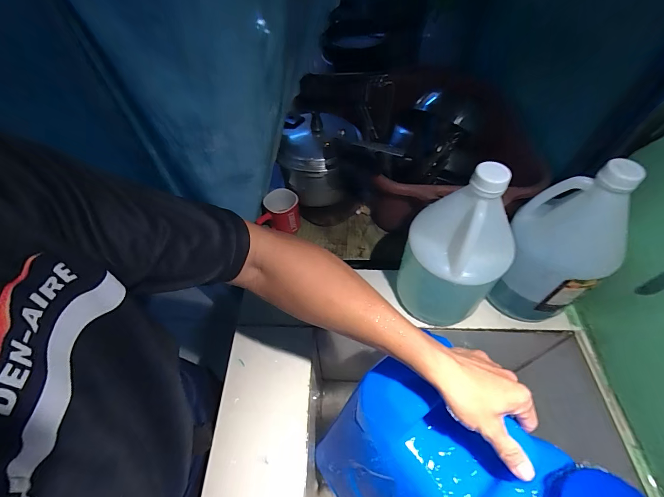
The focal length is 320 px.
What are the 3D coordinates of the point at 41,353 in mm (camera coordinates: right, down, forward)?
(-174, 63, 191)

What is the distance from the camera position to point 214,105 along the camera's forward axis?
0.529 metres

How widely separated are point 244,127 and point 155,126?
145mm

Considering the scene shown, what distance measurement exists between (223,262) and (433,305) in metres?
0.397

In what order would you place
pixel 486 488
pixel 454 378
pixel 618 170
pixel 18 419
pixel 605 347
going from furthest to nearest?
pixel 605 347 > pixel 618 170 > pixel 486 488 > pixel 454 378 > pixel 18 419

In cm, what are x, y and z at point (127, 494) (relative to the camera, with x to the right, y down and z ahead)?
(-17.5, 21.1, 27.3)

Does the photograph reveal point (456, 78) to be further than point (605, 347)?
Yes

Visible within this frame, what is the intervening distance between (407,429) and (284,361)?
241mm

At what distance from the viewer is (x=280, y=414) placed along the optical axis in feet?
1.651

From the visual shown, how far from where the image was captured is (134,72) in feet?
1.560

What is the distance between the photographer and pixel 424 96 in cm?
79.5

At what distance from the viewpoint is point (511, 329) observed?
575 millimetres

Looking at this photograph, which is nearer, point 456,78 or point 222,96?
point 222,96

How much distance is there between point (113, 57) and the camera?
460 millimetres

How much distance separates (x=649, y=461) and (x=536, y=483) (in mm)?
267

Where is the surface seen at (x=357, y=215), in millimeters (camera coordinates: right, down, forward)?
(66, -87, 835)

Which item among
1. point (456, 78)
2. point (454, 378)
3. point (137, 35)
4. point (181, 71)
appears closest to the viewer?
point (454, 378)

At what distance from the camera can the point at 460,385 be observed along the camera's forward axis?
310 mm

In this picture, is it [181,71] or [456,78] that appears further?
[456,78]

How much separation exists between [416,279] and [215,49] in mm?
477

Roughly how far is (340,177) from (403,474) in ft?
1.748

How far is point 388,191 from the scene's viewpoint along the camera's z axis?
2.102 ft

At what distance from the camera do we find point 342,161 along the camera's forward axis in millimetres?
658
